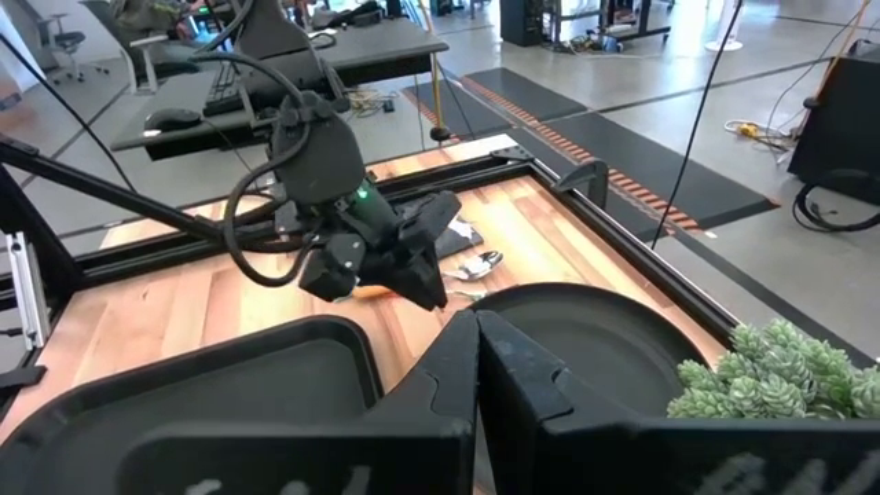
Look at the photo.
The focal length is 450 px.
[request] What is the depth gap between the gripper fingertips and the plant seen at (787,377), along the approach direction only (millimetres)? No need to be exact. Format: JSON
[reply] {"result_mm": 124}
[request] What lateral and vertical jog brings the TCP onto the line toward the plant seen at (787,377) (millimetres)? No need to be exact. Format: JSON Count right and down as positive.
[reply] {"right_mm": 198, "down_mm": 107}
